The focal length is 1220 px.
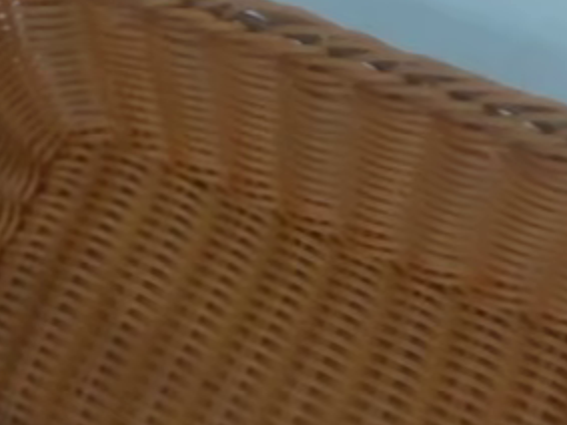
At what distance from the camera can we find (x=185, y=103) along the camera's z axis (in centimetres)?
41.4

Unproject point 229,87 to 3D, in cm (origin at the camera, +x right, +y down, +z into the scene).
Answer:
(-1.7, -4.1, 39.5)

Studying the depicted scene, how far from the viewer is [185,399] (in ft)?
1.348

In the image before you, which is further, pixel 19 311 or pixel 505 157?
pixel 19 311

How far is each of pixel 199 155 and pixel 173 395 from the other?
86 millimetres

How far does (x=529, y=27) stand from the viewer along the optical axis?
0.452m

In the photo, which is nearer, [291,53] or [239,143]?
[291,53]

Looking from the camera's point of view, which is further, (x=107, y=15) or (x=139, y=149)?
(x=139, y=149)

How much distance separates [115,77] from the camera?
1.384ft

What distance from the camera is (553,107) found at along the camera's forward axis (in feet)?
1.164

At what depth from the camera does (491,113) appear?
35.7 cm

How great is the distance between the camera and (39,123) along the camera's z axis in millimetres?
437

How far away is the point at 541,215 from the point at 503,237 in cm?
1.9

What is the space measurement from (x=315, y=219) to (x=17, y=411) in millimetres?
123

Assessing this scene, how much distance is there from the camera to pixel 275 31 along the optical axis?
371 mm

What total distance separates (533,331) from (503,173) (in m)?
0.067

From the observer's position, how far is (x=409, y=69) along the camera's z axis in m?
0.361

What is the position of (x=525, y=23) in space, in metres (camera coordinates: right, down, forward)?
(0.086, -0.068, 0.452)

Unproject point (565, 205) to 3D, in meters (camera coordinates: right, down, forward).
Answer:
(0.082, -0.002, 0.367)

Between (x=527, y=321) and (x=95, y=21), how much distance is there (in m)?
0.172

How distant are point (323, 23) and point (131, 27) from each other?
0.065 m
